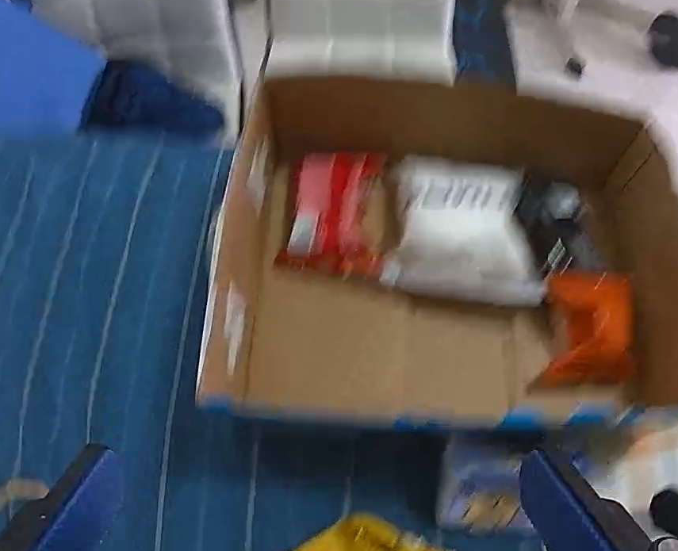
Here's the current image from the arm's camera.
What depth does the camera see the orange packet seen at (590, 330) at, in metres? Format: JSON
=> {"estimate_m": 0.308}
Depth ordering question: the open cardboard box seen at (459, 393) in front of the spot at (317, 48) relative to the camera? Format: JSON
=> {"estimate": true}
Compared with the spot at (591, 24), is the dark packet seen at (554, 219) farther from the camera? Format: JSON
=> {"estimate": false}
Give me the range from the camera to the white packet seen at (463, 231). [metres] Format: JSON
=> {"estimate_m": 0.335}
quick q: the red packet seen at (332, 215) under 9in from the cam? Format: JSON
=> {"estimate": false}
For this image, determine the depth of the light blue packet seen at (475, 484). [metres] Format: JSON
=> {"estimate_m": 0.272}
